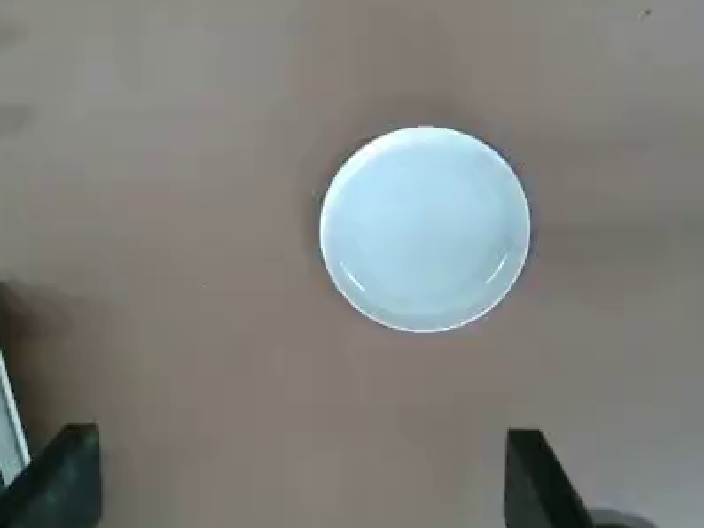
the depth at the surface at 630,273 (centimeters)? Roughly is fine.
Answer: approximately 63 centimeters
the depth at the surface at 465,300 (centimeters)? Roughly is fine.
Answer: approximately 63 centimeters
the depth at the surface at 121,481 (centimeters)? Roughly is fine.
Answer: approximately 69 centimeters
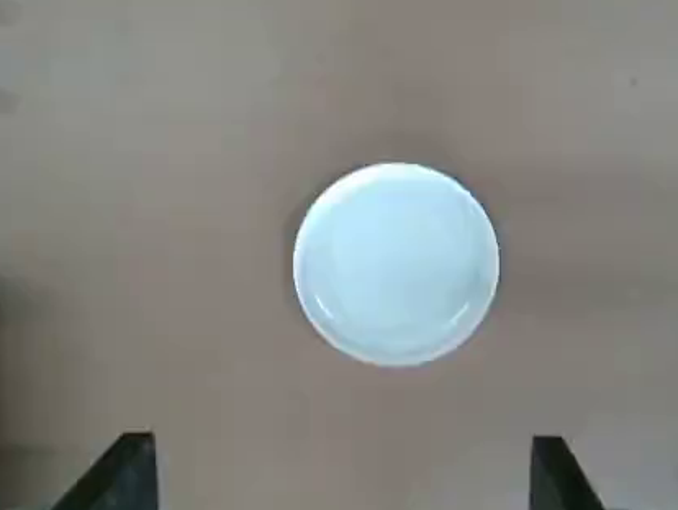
the depth at the surface at 511,23 (centimeters)? Roughly is fine.
Answer: approximately 54 centimeters
the depth at the surface at 655,158 (centimeters)? Roughly is fine.
Answer: approximately 56 centimeters
the depth at the surface at 325,446 (centimeters)? Roughly is fine.
Answer: approximately 63 centimeters
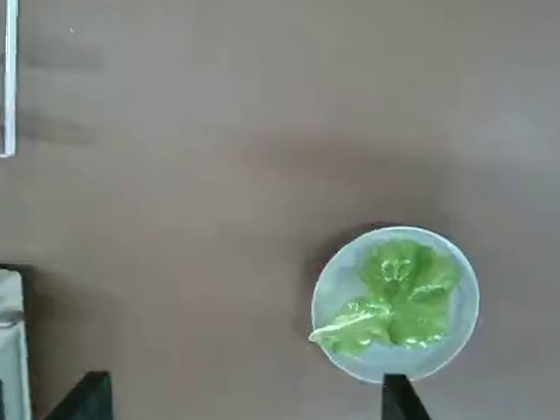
the depth at the surface at 384,258 (centimeters)? Roughly is fine.
Answer: approximately 50 centimeters
the depth at the surface at 231,192 (centimeters)? Roughly is fine.
Answer: approximately 49 centimeters
the depth at the surface at 487,192 (centimeters)? Roughly is fine.
Answer: approximately 50 centimeters
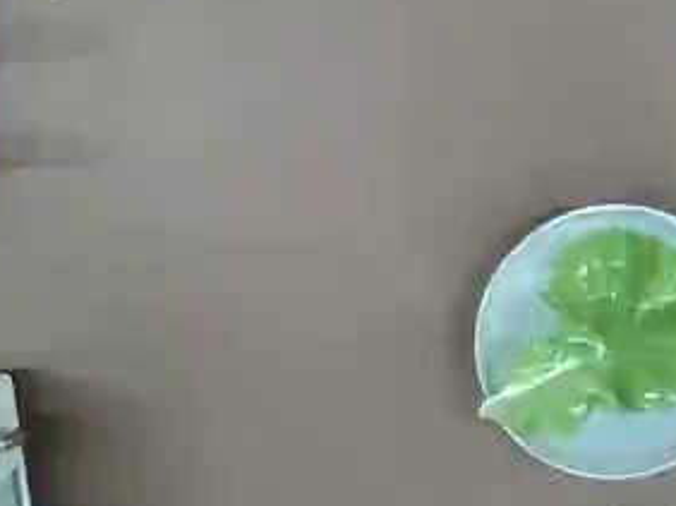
the depth at the surface at 355,464 (centimeters)? Roughly is fine.
Answer: approximately 65 centimeters
the depth at the surface at 267,480 (centimeters)? Roughly is fine.
Answer: approximately 65 centimeters
the depth at the surface at 152,214 (centimeters)? Roughly is fine.
Answer: approximately 64 centimeters
